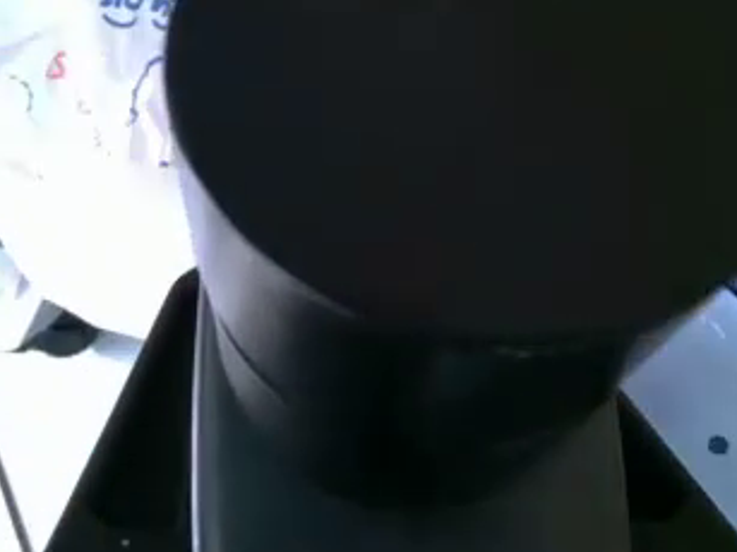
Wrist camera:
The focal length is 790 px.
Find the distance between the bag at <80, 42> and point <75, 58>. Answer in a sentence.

The distance from the bag at <80, 42> to point <75, 58> is 10 millimeters.

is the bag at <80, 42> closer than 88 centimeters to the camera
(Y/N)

Y.

